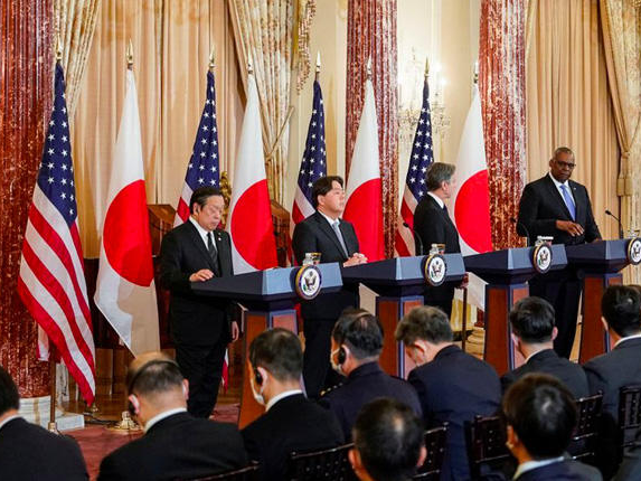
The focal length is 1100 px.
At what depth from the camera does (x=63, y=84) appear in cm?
677

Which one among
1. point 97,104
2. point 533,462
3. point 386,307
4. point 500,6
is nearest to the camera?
point 533,462

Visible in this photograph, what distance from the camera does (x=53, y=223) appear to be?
6.57 metres

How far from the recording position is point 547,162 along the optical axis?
12092 mm

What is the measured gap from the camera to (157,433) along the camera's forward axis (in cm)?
318

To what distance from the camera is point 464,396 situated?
4165 mm

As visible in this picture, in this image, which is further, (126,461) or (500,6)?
(500,6)

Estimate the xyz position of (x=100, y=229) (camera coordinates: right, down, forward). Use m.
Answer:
(-1.66, -0.08, 8.25)

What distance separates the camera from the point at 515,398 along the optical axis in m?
2.91

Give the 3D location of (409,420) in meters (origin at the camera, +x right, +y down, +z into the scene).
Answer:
(0.22, 0.45, 2.73)

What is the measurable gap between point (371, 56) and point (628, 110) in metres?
5.00

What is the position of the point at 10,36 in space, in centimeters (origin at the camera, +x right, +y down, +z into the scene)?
(-190, -125, 671)

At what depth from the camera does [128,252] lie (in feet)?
23.0

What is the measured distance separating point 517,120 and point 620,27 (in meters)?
3.47

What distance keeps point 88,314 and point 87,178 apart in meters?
1.79

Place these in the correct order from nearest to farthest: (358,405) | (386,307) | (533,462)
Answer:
(533,462), (358,405), (386,307)

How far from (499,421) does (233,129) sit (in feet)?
19.9

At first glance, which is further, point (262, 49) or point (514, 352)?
point (262, 49)

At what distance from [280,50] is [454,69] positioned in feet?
6.91

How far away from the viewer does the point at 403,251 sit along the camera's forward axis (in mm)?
8951

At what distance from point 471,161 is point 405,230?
866mm

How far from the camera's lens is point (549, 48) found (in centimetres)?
1208
